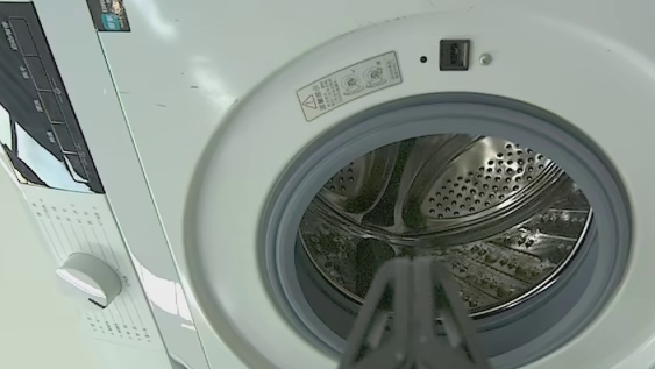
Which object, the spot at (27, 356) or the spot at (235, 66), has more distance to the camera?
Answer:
the spot at (27, 356)
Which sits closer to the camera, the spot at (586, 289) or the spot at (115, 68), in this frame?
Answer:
the spot at (115, 68)
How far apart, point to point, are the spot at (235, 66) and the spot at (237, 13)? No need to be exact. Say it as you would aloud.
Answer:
four centimetres
